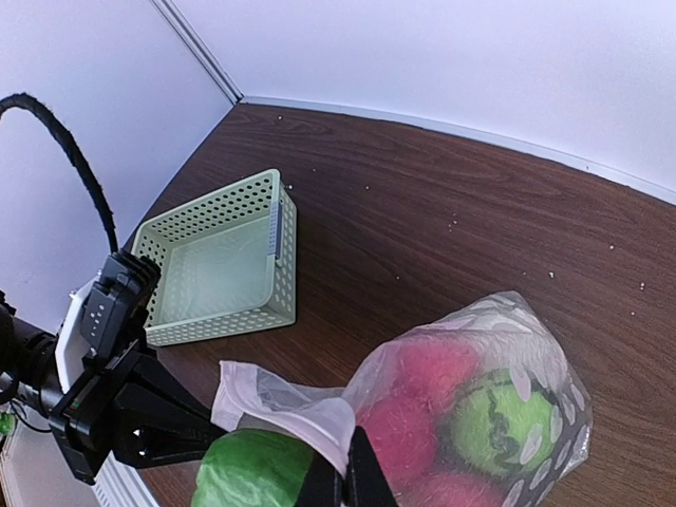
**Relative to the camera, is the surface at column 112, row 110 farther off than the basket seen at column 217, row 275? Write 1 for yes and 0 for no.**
1

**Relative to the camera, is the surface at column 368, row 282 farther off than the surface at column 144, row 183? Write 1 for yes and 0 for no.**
0

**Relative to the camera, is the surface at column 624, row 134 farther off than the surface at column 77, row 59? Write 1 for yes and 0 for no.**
0

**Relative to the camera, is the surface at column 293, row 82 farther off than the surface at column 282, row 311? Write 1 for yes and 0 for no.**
1

